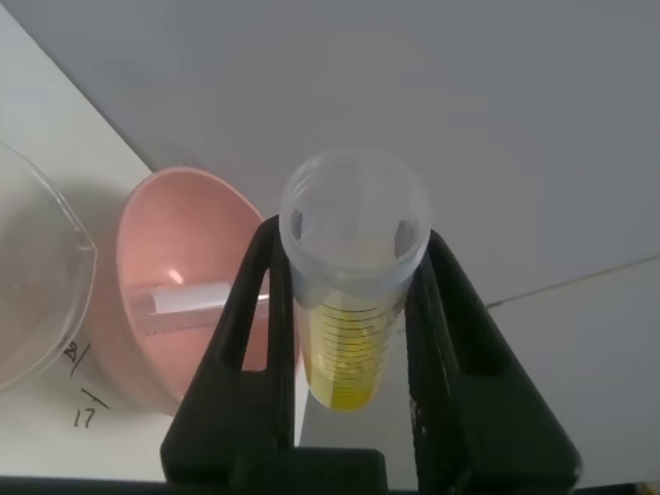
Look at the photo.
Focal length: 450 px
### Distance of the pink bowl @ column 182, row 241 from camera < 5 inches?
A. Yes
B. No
B.

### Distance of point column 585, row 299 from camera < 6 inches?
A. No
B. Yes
A.

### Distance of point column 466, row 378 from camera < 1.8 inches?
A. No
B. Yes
A.

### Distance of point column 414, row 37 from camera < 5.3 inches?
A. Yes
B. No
B.

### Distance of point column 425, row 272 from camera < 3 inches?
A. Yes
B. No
B.

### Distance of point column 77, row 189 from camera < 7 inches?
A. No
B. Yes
A.

